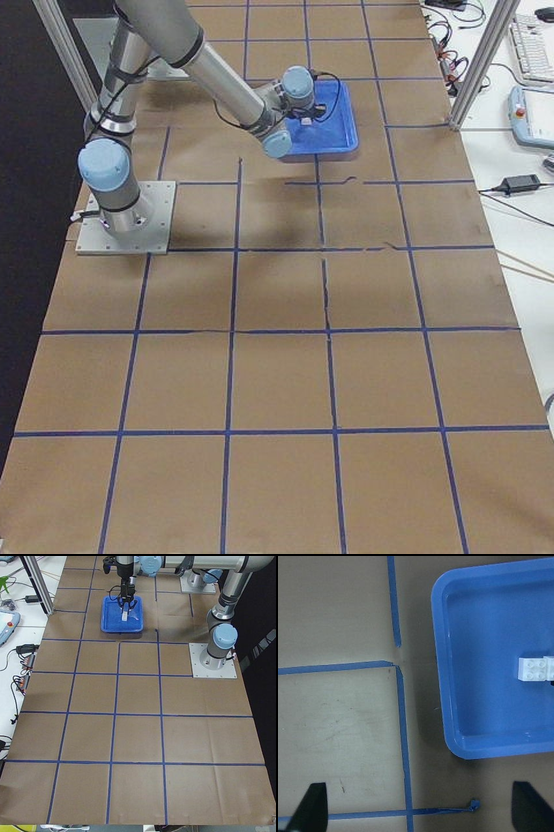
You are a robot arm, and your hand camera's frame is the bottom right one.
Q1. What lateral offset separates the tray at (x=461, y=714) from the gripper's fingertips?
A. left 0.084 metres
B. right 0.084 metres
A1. B. right 0.084 metres

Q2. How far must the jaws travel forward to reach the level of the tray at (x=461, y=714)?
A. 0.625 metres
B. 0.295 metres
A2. B. 0.295 metres

